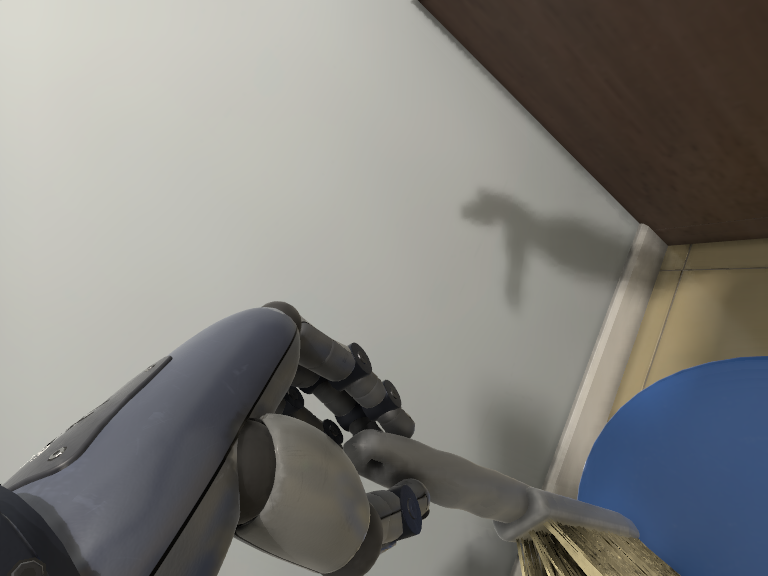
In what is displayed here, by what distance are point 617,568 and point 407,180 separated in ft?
1.846

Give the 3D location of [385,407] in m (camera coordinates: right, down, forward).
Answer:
(0.001, 0.054, 0.182)

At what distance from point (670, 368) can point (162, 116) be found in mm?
993

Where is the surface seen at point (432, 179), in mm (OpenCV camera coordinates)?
(83, -185, 688)

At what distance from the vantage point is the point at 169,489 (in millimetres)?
70

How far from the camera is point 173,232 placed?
1.700 ft

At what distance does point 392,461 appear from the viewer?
0.551ft

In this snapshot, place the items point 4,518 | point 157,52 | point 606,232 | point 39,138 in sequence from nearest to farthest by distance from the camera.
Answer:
point 4,518, point 39,138, point 157,52, point 606,232

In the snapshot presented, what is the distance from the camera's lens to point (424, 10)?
67.7 cm

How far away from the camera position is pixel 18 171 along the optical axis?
17.75 inches

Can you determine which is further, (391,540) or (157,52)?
(157,52)

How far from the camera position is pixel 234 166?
0.549m

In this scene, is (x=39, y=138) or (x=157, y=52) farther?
(x=157, y=52)

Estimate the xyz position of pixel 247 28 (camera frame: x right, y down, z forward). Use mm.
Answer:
(-188, -357, 555)

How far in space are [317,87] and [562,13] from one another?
1.216 ft

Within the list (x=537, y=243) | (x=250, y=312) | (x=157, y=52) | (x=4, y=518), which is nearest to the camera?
(x=4, y=518)

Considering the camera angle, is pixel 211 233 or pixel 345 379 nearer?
pixel 345 379

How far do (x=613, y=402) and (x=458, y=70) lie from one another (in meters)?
0.751

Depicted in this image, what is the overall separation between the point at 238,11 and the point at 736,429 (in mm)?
725

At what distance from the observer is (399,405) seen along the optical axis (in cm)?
18.5

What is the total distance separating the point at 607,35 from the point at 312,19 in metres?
0.429

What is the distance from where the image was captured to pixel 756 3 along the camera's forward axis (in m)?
0.472

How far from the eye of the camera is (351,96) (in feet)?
2.041
